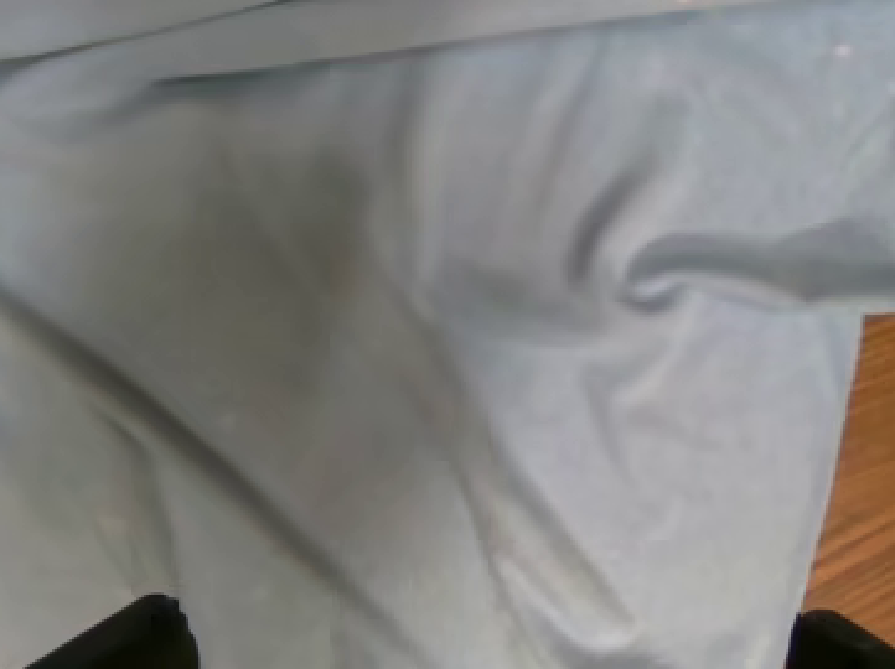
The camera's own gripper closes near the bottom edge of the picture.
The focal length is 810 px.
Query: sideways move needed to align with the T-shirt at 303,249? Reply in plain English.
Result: Compared with the fingertips, the T-shirt at 303,249 sits off to the side by 61 millimeters left.
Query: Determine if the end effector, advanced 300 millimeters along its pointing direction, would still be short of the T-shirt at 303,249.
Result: No.
